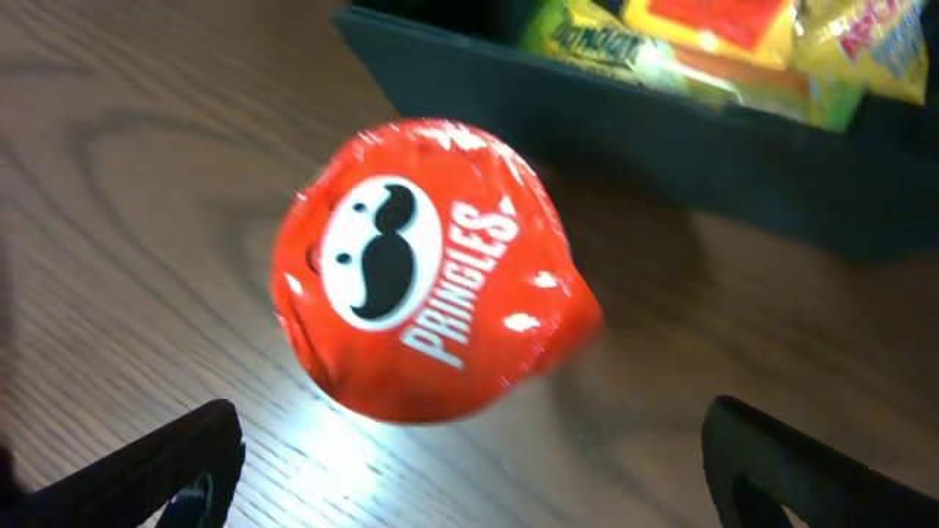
The yellow Apollo packet located at (859, 35) lies ahead of the gripper tips, along the gripper axis, by 11.7 cm.
In the wrist camera view, aligning the jaws with the yellow Apollo packet located at (859, 35) takes a move of 14.1 cm to the right and 7.5 cm up.
In the gripper's forward direction, the gap from the tips to the green packet located at (575, 34) measures 14.1 cm.
From the hand's current position, the green packet located at (575, 34) is to the right.
